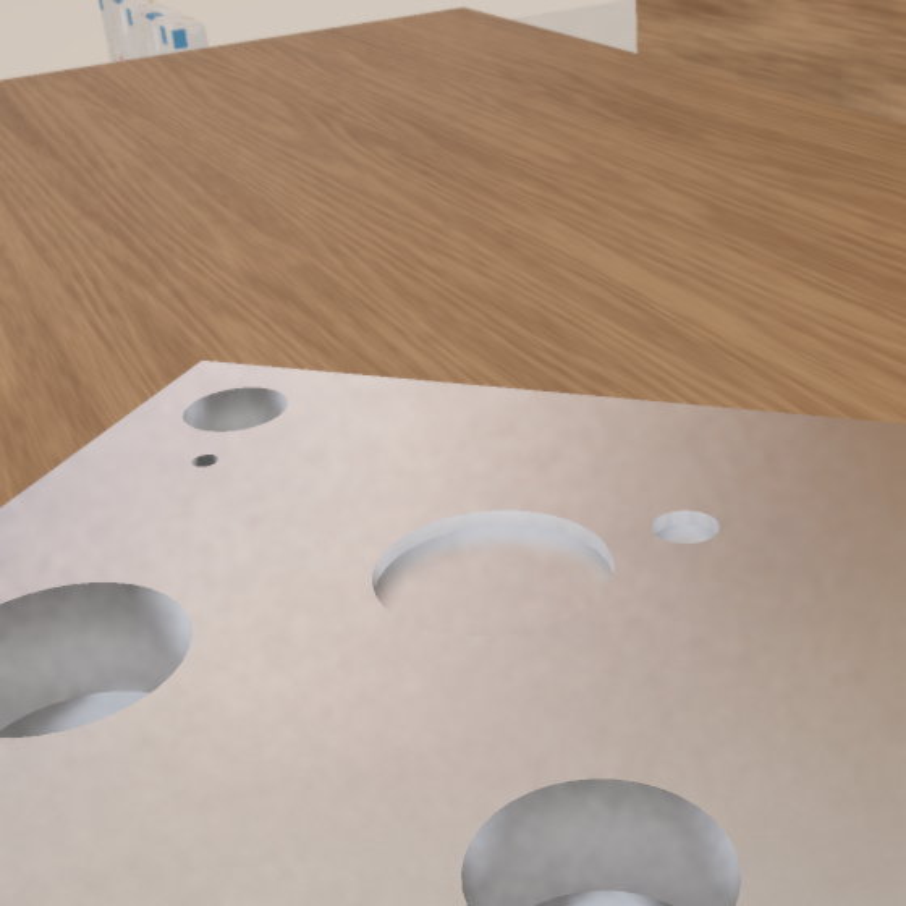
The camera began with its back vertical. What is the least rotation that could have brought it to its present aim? Around 26 degrees.
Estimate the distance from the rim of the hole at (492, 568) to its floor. Around 0.3 cm.
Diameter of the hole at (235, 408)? Around 2.5 cm.
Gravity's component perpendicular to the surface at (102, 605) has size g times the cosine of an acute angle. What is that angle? Around 90 degrees.
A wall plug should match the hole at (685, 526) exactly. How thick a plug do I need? Around 1.3 cm.
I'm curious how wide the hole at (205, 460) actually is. Around 0.6 cm.
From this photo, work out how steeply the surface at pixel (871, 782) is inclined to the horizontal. Around 0 degrees.
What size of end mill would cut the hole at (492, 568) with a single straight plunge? Around 4.5 cm.
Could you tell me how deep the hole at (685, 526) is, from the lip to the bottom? Around 0.3 cm.
